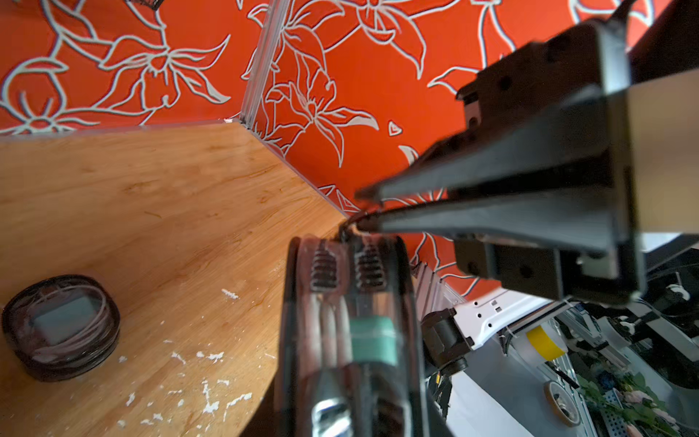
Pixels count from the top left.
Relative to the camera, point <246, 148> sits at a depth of 69.7 cm.
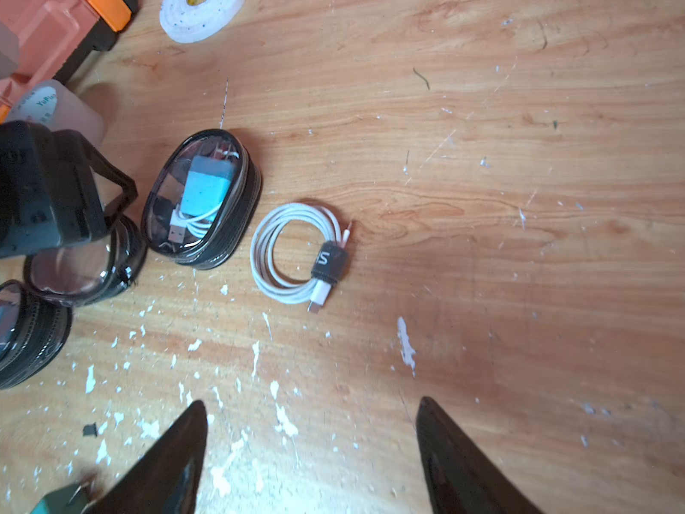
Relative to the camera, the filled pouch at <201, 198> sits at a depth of 21.6 cm.
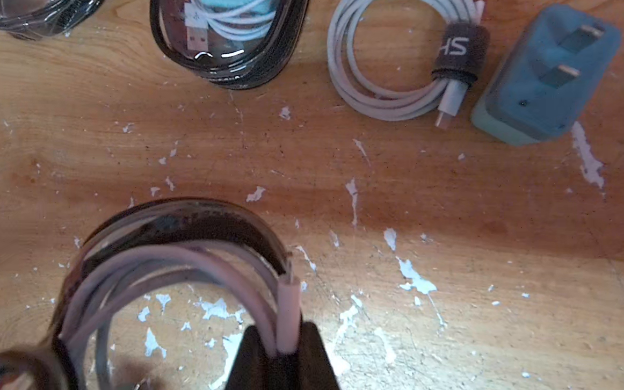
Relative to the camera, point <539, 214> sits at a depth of 17.4 cm.
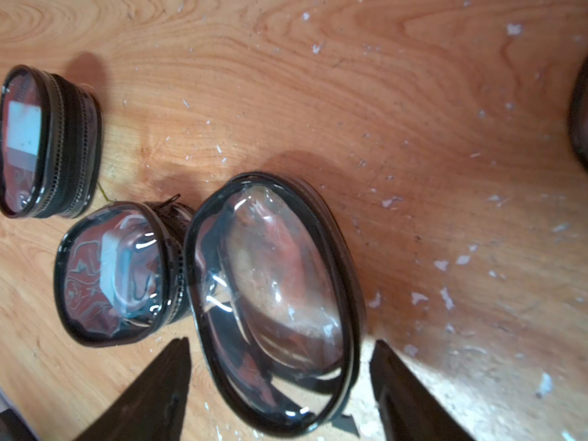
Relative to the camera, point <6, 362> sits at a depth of 25.5 cm.
